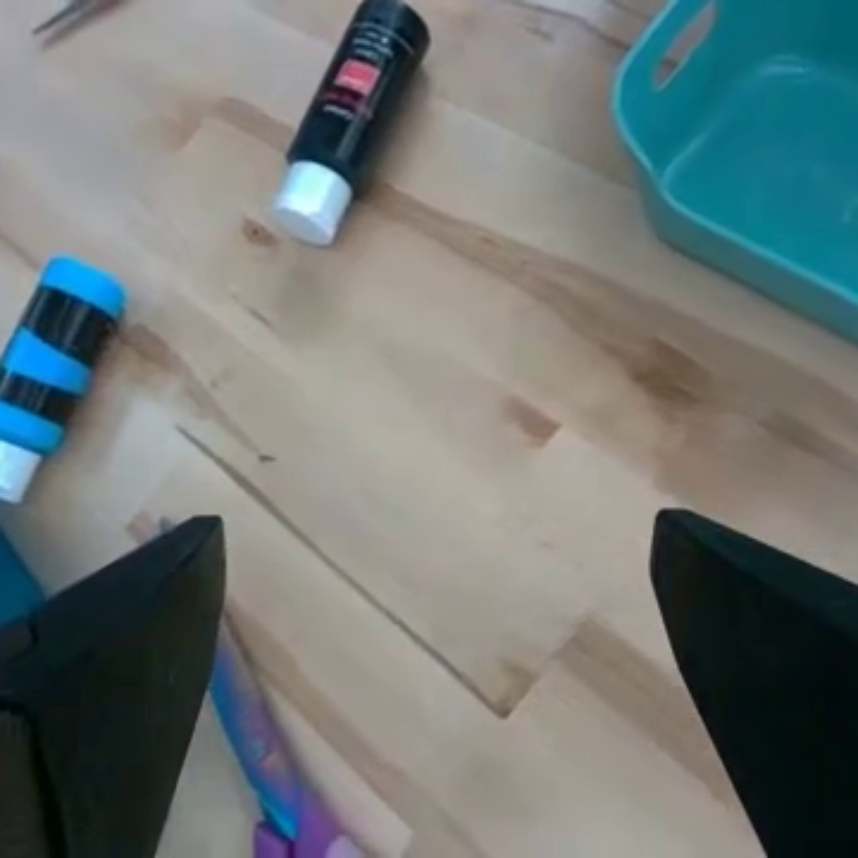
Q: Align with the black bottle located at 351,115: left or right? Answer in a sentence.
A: The black bottle located at 351,115 is positioned to the gripper's left.
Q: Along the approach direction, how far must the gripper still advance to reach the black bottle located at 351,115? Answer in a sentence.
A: Ignoring sideways offset, the black bottle located at 351,115 is ahead of the fingertips along the tool axis by 8.9 inches.
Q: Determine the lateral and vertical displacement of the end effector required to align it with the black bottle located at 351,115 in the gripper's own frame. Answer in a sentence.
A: The sideways and vertical offset from the gripper's axis to the black bottle located at 351,115 is 0.9 inches to the left and 2.4 inches up.
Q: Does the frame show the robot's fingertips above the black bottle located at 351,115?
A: No.
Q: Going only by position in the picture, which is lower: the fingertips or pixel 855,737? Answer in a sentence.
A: In the picture, pixel 855,737 appears lower than the fingertips.
